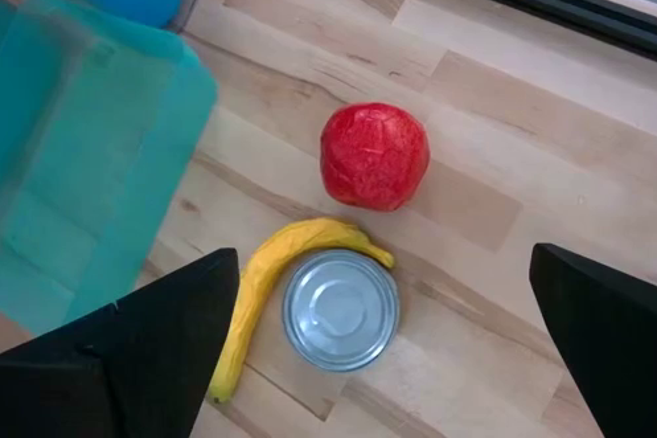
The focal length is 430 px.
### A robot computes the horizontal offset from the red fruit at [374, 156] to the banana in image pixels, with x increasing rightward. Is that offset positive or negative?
negative

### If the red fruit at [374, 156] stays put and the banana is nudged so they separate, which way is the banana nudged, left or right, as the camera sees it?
left

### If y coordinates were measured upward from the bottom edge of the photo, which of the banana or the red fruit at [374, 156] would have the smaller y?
the banana

